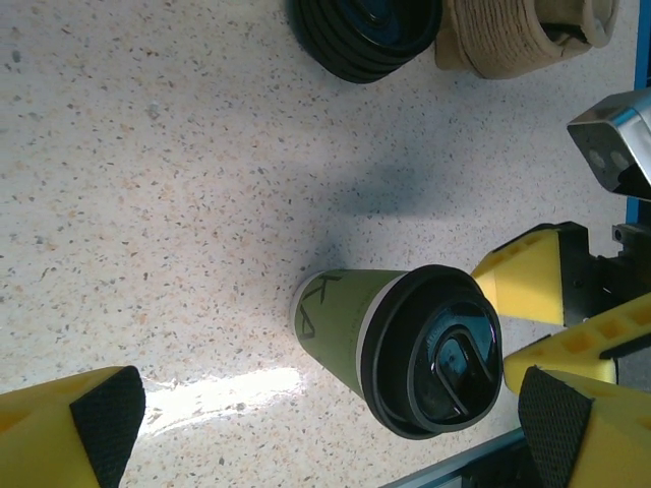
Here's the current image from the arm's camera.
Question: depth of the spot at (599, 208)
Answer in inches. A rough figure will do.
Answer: Approximately 21 in.

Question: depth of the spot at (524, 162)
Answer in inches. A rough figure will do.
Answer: Approximately 17 in.

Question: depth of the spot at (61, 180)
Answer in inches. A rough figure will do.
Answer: Approximately 8 in.

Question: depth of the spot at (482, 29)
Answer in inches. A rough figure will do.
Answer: Approximately 11 in.

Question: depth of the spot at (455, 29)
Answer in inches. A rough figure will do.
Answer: Approximately 12 in.

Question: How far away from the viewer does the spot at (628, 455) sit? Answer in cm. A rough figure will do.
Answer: Approximately 6 cm.

